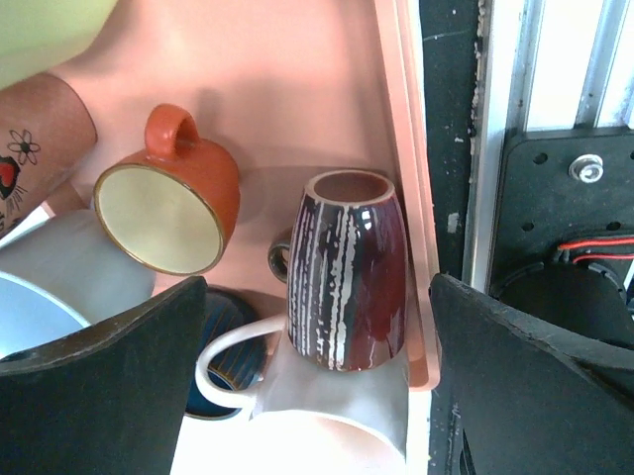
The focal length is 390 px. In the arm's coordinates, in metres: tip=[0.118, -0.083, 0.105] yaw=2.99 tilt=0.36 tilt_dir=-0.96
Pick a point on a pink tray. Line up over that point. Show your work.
Pink tray: pixel (401, 119)
Going straight down, the gripper lands at: (332, 249)
Offset right in the picture: about 0.022 m
Offset up in the picture: about 0.047 m
Picture right, in the arm's axes = (cos(yaw), sin(yaw)) = (cos(2.99), sin(2.99)) = (-0.989, 0.151)
Picture up, in the arm's axes = (-sin(yaw), cos(yaw)) = (-0.151, -0.989)
Move = offset right * picture right + offset up * picture up = 0.022 * (-0.989, 0.151) + 0.047 * (-0.151, -0.989) = (-0.029, -0.043) m
Target = tip + move = (0.118, -0.083) + (-0.029, -0.043) = (0.089, -0.126) m
Distance to move = sqrt((-0.029)^2 + (-0.043)^2) = 0.052 m
Lined up before the move (within 0.02 m)? 0.052 >= 0.02, so no
